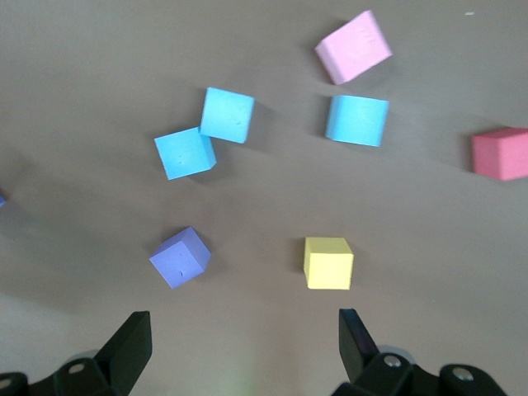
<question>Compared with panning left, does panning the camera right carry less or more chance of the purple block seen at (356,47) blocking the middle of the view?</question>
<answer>more</answer>
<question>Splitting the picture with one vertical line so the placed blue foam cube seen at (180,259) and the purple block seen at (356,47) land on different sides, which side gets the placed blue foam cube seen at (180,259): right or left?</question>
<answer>left</answer>
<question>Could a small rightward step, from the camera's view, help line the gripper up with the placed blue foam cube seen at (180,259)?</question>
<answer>no</answer>
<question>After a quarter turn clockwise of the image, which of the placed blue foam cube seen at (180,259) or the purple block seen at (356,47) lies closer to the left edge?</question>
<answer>the placed blue foam cube</answer>
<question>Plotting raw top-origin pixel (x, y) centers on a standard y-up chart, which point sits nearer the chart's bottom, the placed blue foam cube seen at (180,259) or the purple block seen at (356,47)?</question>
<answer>the purple block</answer>
